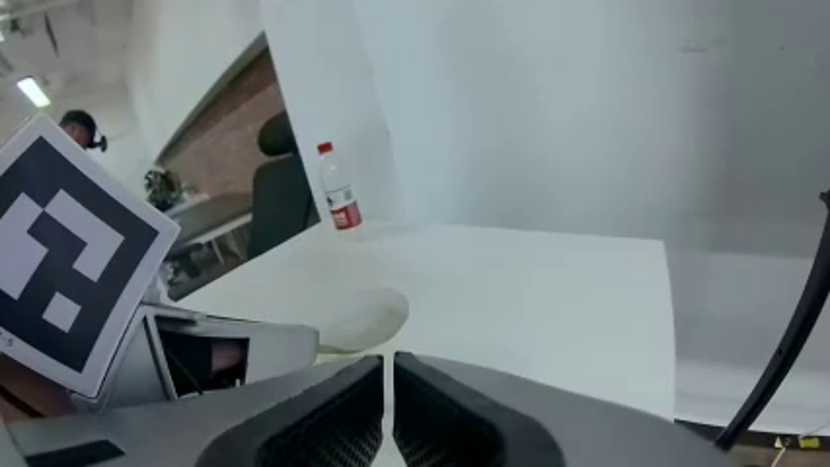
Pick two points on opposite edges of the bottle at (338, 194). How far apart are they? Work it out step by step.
Physical span ≈ 18.5 cm
Edges: (322, 143), (350, 228)
Span in the image = sqrt((350 - 322)^2 + (228 - 143)^2) = 89 px
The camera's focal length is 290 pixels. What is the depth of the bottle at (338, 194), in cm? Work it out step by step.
Depth = focal length * physical span / span in the image = 290 * 18.5 / 89 = 60.3 cm
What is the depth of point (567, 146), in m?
0.538
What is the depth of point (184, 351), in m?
0.111
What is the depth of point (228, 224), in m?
1.333
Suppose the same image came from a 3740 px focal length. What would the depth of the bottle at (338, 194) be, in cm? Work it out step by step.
Depth = focal length * physical span / span in the image = 3740 * 18.5 / 89 = 777.4 cm
